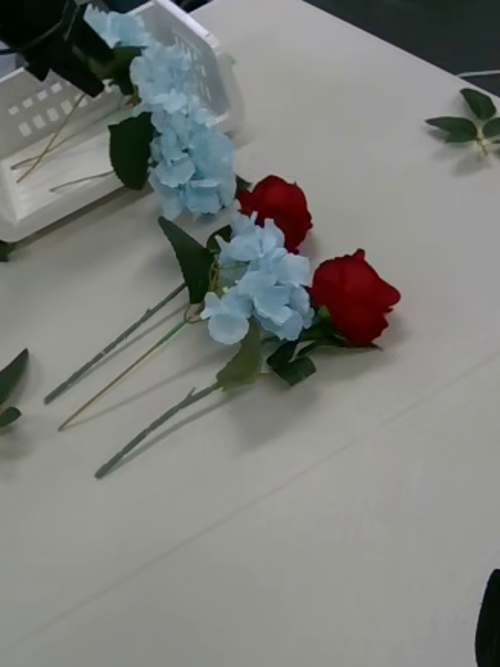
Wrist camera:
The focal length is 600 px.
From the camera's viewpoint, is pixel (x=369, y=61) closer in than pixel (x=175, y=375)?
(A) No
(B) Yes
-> A
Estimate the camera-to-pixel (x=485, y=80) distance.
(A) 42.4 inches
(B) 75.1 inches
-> B
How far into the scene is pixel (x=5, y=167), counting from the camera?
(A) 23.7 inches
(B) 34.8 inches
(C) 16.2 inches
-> B
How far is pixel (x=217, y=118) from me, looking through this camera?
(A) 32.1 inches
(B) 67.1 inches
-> A
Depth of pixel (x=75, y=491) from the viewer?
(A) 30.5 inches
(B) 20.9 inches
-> B
